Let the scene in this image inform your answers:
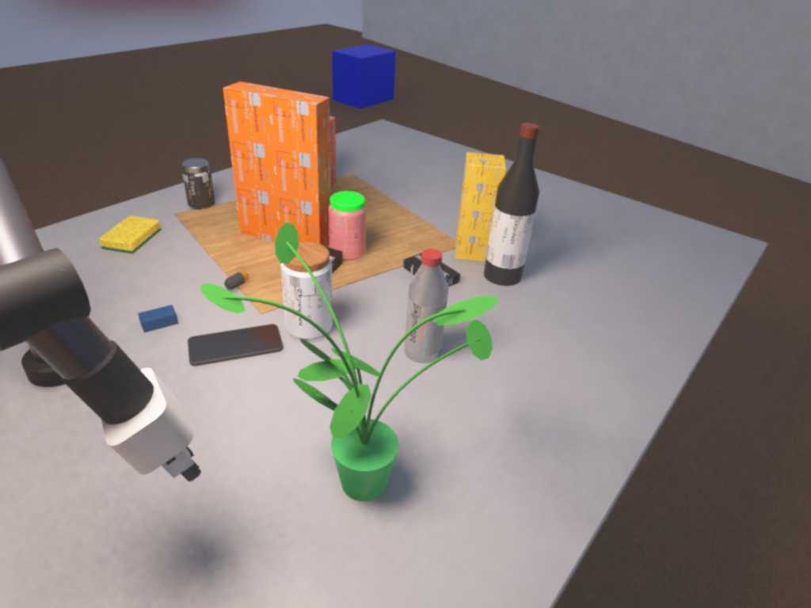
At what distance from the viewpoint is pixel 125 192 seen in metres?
2.809

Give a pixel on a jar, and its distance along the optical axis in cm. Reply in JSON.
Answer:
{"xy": [306, 291], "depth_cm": 88.9}

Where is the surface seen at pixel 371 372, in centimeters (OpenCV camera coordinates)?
(-4.0, 8.1, 68.3)

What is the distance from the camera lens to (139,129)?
3529mm

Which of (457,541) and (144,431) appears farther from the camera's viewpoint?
(457,541)

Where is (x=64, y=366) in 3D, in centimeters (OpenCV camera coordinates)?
(-27.6, 5.1, 46.6)

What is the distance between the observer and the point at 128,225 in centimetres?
117.5

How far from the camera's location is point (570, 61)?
14.515ft

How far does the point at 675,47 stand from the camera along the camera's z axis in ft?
12.485

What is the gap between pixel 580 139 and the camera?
3.877 m

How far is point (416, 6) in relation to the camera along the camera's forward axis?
5458mm

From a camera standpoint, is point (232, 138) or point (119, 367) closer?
point (119, 367)

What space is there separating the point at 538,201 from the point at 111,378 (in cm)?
117.3

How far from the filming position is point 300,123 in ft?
3.378

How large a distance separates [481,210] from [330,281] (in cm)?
36.8

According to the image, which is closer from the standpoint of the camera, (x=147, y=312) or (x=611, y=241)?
(x=147, y=312)

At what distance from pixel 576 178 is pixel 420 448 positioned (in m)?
2.861

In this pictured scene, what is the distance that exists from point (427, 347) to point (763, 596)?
107.7cm
